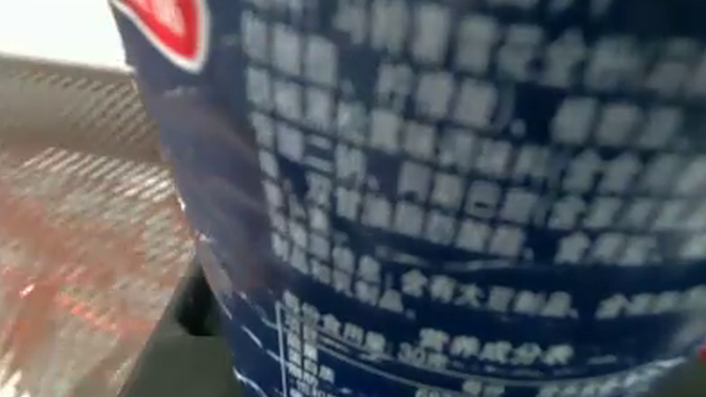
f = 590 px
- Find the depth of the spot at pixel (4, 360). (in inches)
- 15.3 inches from the camera.
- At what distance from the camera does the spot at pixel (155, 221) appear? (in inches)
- About 16.8 inches.
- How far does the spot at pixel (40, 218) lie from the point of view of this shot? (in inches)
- Maybe 16.8 inches.
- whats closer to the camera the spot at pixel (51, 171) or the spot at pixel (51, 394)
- Should be the spot at pixel (51, 394).
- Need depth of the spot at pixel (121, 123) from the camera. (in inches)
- Roughly 16.9 inches from the viewpoint.
